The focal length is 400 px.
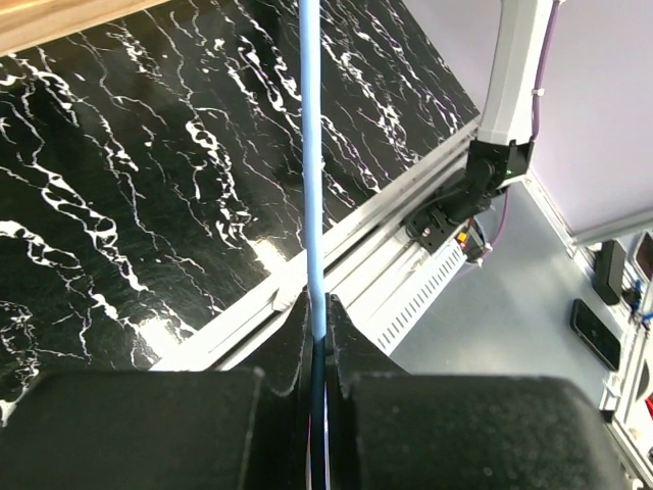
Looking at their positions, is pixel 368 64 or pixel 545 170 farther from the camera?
pixel 545 170

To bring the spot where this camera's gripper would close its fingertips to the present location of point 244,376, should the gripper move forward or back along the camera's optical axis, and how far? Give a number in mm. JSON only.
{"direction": "back", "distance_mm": 114}

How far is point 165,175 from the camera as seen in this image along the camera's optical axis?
17.03 inches

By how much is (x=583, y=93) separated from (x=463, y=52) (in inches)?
9.22

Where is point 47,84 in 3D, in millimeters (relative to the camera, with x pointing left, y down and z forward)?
(284, -166, 397)

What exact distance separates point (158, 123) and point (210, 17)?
0.630ft

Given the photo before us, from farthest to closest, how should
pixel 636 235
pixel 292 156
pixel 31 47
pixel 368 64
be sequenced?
pixel 636 235
pixel 368 64
pixel 292 156
pixel 31 47

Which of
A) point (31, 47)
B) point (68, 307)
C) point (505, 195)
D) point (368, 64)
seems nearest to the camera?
point (68, 307)

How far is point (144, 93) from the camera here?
449 mm

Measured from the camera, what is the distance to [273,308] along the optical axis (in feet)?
1.483

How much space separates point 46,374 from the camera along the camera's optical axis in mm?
326

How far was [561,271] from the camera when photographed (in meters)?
0.783

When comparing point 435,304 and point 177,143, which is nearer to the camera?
point 177,143

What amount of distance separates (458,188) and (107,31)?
0.492 m

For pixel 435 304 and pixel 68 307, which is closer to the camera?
pixel 68 307

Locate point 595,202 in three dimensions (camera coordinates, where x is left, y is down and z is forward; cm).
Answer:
(-53.8, -9.3, 79.3)

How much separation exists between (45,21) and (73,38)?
35 millimetres

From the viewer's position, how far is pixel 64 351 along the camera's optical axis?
33.7 cm

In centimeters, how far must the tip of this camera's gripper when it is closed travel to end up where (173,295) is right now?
29.3

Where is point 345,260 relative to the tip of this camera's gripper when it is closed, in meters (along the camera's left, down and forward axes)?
(-0.025, -0.003, 0.374)

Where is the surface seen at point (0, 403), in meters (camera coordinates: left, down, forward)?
(0.255, 0.121, 0.307)

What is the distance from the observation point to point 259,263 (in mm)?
457

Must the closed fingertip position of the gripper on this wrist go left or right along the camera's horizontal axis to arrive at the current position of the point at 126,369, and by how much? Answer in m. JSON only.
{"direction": "left", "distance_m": 0.181}

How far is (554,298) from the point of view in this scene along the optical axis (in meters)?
0.739

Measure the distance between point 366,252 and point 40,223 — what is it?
36.7 cm

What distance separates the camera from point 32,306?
0.335 m

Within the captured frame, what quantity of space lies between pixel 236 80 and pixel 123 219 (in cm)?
24.5
